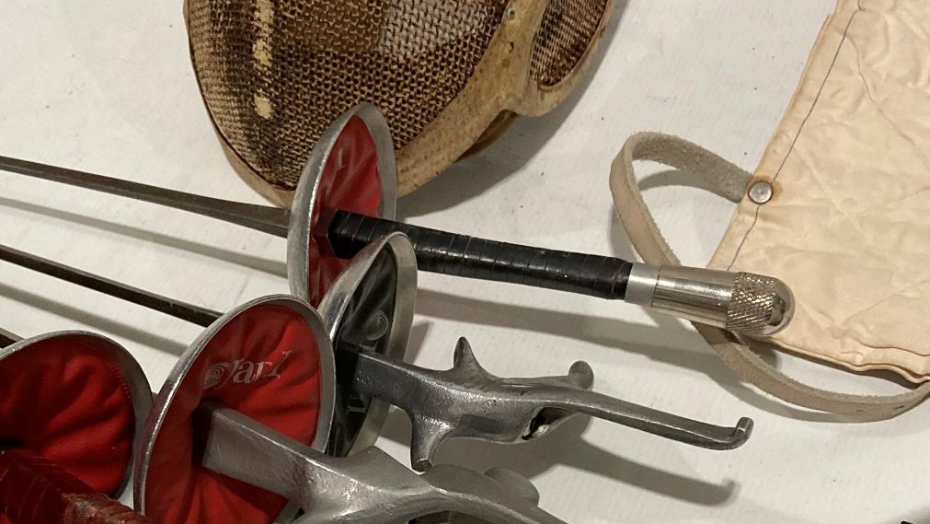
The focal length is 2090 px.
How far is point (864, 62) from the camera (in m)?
0.95
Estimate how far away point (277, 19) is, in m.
0.88
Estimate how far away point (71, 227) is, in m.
0.99
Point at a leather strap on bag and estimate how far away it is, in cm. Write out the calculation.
Pixel: (711, 335)
Endpoints: (623, 145), (849, 420)
Span in the image = √((849 - 623)² + (420 - 145)²) = 356 px
True span ≈ 15.2 cm
Depth = focal length × true span / span in the image = 2090 × 15.2 / 356 = 89.2 cm
